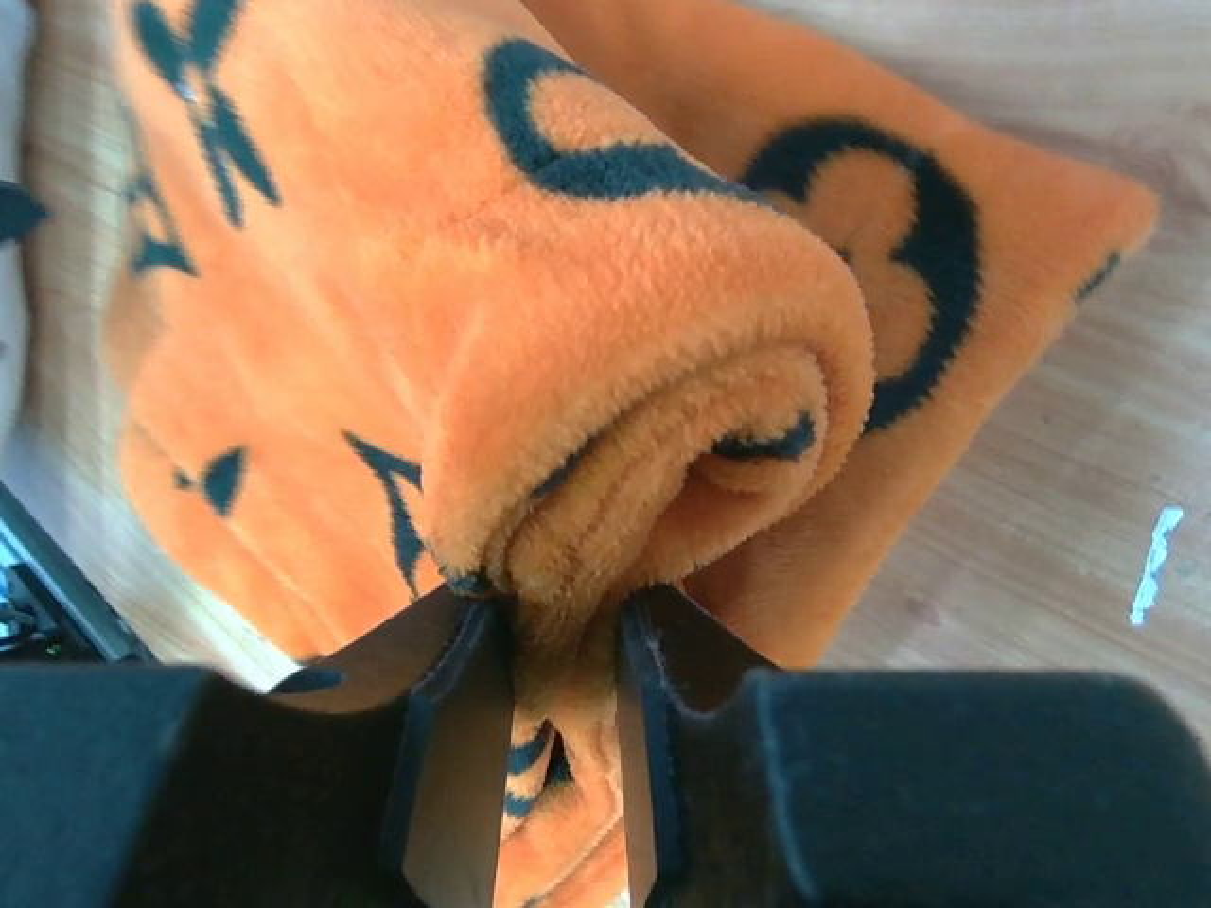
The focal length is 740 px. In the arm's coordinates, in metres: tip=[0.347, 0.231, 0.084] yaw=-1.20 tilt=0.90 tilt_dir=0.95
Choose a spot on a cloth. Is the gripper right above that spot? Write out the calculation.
Cloth: at (557, 303)
Where the gripper would land: (717, 490)
Offset right in the image ≈ 0.029 m (as if seen from straight overhead; perspective puts the point's pixel left of the landing spot)
Offset up in the image ≈ 0.046 m
Image right, in the arm's axes = (cos(yaw), sin(yaw)) = (cos(-1.20), sin(-1.20)) = (0.362, -0.932)
Image up, in the arm's axes = (-sin(yaw), cos(yaw)) = (0.932, 0.362)
Move = offset right × image right + offset up × image up = 0.029 × (0.362, -0.932) + 0.046 × (0.932, 0.362) = (0.053, -0.010) m
Goal = tip + move = (0.347, 0.231) + (0.053, -0.010) = (0.400, 0.221) m
Distance to move = √(0.053² + (-0.010)²) = 0.054 m
Lined up (within 0.02 m)? 0.054 ≥ 0.02, so no
